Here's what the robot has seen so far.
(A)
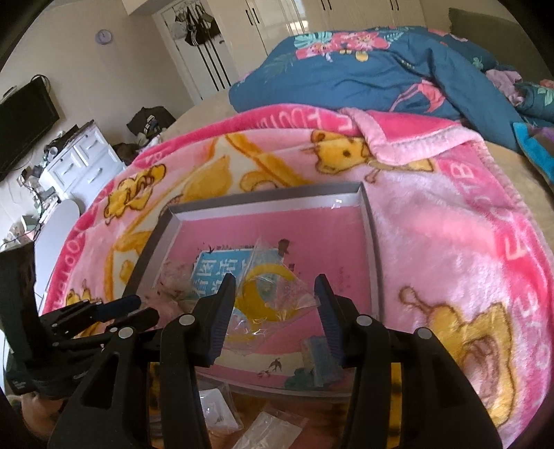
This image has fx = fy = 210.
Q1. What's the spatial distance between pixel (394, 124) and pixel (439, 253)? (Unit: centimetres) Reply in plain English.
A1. It comes to 24.9 centimetres.

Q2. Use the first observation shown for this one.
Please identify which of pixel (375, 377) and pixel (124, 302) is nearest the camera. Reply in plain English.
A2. Closer: pixel (375, 377)

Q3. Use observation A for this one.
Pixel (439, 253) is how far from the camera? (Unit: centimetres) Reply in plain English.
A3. 17.8 centimetres or so.

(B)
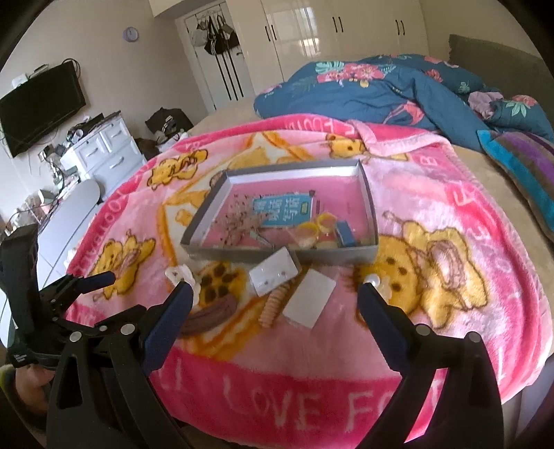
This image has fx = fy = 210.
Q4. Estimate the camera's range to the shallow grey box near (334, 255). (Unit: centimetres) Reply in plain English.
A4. 26.7 centimetres from the camera.

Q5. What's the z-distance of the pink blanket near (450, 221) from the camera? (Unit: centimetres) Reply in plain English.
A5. Maybe 27.5 centimetres.

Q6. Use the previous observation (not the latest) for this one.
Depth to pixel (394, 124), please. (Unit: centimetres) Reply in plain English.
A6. About 30.2 centimetres from the camera.

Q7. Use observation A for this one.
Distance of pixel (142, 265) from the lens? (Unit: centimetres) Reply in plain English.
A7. I'd say 26.6 centimetres.

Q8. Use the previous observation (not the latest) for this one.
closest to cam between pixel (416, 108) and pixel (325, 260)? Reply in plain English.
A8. Pixel (325, 260) is nearer.

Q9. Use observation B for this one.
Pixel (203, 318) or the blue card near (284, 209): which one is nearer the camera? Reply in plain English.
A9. Closer: pixel (203, 318)

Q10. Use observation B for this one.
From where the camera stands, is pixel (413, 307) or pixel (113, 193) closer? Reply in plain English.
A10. Pixel (413, 307) is nearer.

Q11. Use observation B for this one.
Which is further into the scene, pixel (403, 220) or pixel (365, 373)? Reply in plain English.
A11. Looks like pixel (403, 220).

